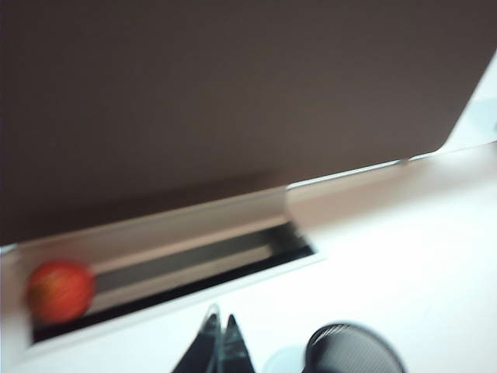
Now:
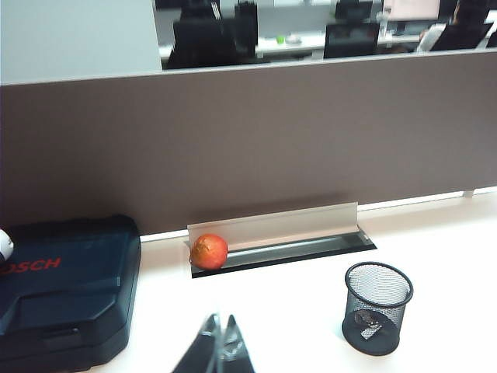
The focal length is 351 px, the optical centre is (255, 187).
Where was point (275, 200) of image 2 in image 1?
[171, 188]
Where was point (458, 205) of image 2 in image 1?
[397, 177]
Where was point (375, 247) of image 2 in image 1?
[315, 250]
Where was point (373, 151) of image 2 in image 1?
[315, 116]
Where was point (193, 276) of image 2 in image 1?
[34, 339]
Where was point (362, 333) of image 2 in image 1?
out of view
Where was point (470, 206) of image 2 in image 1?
[409, 178]
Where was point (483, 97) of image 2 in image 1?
[455, 44]
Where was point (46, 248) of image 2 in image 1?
out of view
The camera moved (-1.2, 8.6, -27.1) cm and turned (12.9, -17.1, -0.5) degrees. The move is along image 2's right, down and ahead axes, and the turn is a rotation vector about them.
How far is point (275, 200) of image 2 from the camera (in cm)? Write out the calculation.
Same point in image 1: (171, 188)
Lens distortion: small
Without the rotation = (171, 188) rotated by (-12.9, 17.1, 0.5) degrees = (277, 268)
Parallax in y = 268 − 200 = 68 px
Pixels from centre = 268 − 187 = 81 px
Depth = (focal length × move down − pixels from centre × move ahead) / parallax = (351 × 8.6 − 81 × (-27.1)) / 68 = (3018.6 − (-2195.1)) / 68 = 5213.7 / 68 = 76.7 cm
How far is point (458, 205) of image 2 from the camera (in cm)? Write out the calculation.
Same point in image 1: (397, 177)
Lens distortion: small
Without the rotation = (397, 177) rotated by (-12.9, 17.1, 0.5) degrees = (546, 266)
Parallax in x = 546 − 458 = 88 px
Pixels from centre = 546 − 255 = 291 px
Depth = (focal length × move right − pixels from centre × move ahead) / parallax = (351 × (-1.2) − 291 × (-27.1)) / 88 = (-421.2 − (-7886.1)) / 88 = 7464.9 / 88 = 84.8 cm
